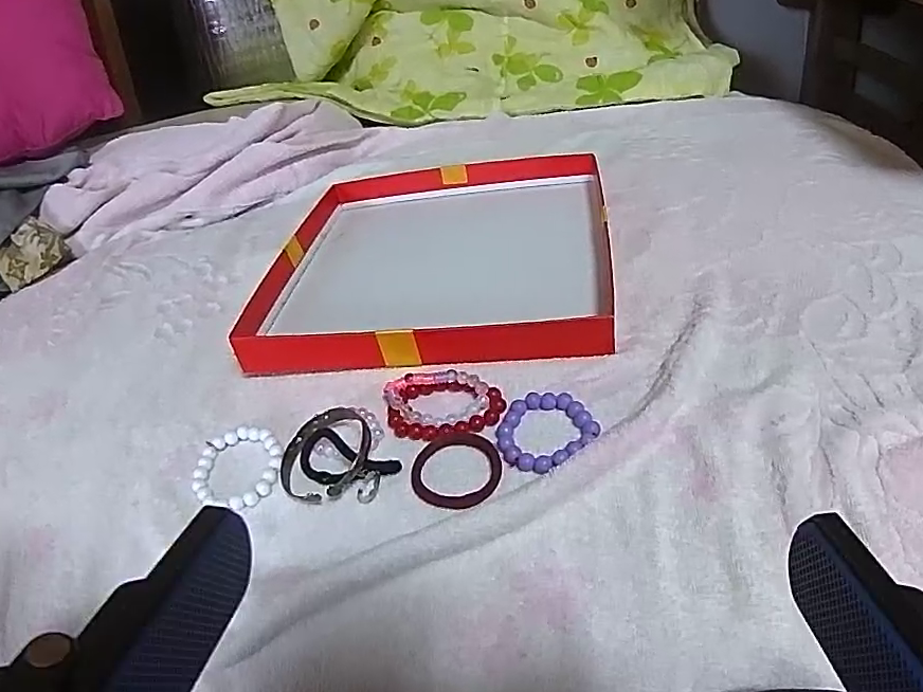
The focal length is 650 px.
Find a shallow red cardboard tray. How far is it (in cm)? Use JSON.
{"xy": [395, 343], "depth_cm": 41.2}
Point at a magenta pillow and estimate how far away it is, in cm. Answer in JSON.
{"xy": [13, 80], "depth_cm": 73.7}
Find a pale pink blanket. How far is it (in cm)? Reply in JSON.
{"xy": [188, 176], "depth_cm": 74.2}
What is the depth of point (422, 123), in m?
0.888
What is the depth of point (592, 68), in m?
0.934
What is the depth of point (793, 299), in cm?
44.4
